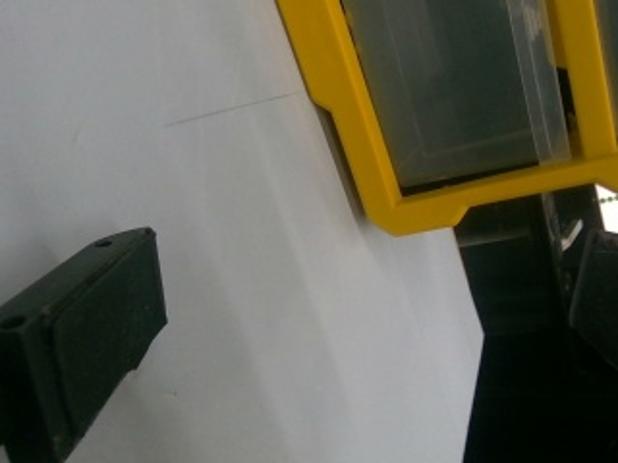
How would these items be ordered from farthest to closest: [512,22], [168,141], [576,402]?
1. [576,402]
2. [512,22]
3. [168,141]

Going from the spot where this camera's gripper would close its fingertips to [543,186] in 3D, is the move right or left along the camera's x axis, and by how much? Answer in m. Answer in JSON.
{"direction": "right", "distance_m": 0.085}

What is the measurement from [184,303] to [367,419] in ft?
0.39

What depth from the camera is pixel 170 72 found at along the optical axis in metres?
0.13

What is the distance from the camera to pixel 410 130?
0.20 metres

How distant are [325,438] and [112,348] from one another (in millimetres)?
121

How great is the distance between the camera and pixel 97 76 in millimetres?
112

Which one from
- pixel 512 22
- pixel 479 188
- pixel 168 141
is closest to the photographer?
pixel 168 141

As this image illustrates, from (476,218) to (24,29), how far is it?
150.3cm

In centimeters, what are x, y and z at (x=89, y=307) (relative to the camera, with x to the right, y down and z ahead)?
(-3.3, 1.1, 6.4)

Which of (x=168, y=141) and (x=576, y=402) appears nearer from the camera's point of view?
(x=168, y=141)

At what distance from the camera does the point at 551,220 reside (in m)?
1.18

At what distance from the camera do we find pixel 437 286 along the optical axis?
0.32 meters

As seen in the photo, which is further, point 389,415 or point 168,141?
point 389,415

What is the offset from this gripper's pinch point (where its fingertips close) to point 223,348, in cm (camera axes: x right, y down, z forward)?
(-4.1, 3.0, 2.0)

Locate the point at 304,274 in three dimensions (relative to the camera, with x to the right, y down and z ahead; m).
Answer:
(-0.002, 0.018, 0.175)

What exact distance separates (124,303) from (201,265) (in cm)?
5.7

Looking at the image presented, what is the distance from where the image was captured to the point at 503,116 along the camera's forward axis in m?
0.18

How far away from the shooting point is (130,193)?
11.4 centimetres

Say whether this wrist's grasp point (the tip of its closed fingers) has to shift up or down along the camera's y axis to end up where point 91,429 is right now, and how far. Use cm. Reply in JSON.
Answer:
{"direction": "down", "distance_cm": 3.7}

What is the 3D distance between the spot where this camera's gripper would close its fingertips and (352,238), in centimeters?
10.5

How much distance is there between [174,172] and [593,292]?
4.44 inches

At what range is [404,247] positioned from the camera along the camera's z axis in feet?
0.91

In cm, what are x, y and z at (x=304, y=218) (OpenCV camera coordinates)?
(-0.2, -0.5, 18.2)

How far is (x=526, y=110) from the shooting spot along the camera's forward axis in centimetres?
17.3

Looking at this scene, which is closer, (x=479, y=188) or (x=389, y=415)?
(x=479, y=188)

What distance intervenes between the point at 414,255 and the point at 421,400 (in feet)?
0.31
